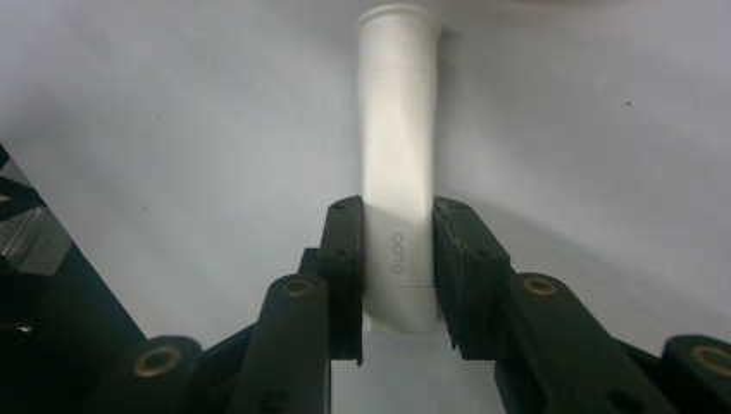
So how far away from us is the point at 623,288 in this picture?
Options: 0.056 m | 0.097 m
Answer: 0.097 m
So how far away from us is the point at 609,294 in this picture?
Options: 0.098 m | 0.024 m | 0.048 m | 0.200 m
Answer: 0.098 m
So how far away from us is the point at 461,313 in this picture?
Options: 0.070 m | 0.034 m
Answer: 0.070 m
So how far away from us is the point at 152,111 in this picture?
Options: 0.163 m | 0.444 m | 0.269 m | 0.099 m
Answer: 0.163 m
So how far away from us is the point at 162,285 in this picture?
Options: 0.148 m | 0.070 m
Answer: 0.148 m
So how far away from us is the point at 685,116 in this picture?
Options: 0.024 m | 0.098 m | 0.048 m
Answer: 0.098 m
